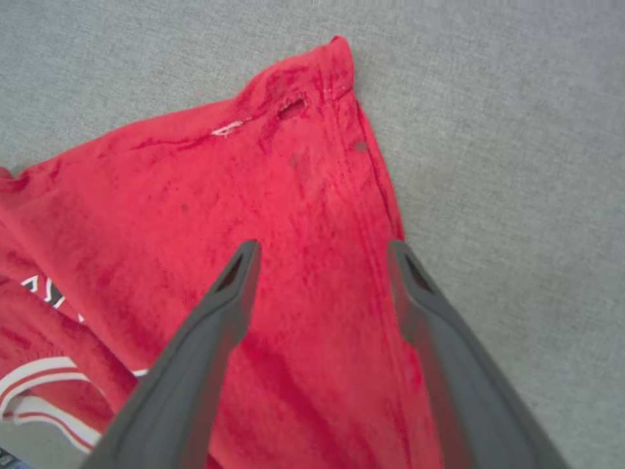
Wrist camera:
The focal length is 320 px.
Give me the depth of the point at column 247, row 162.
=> 18.7 centimetres
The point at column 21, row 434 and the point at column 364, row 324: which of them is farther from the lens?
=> the point at column 21, row 434
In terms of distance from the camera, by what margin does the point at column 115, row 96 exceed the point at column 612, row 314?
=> 3.3 centimetres
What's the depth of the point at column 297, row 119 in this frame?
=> 18.4 centimetres
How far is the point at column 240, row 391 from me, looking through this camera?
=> 18.3 centimetres
